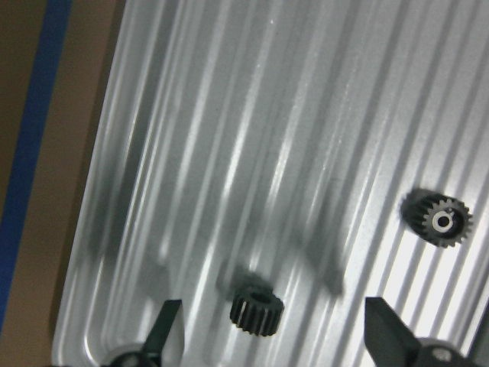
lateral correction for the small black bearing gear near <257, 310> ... 7 mm left
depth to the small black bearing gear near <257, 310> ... 143 mm
